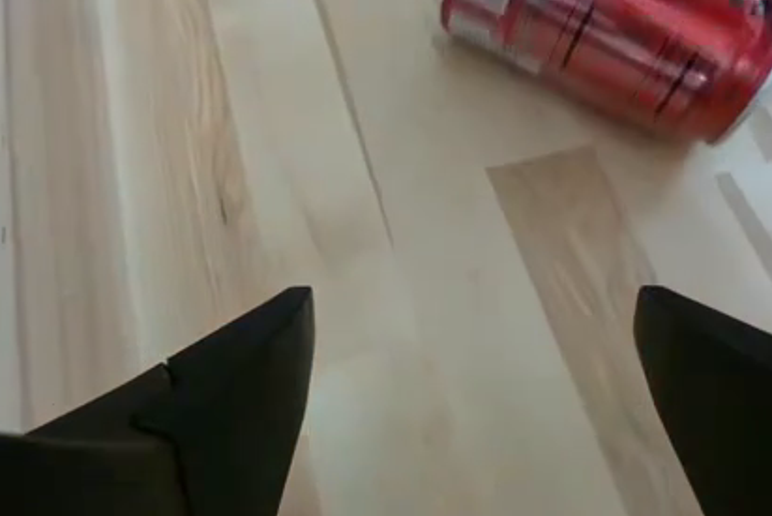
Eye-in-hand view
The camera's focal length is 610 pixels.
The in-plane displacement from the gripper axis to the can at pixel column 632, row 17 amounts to 0.065 metres to the right and 0.046 metres up.
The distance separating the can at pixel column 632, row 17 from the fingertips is 0.151 metres.
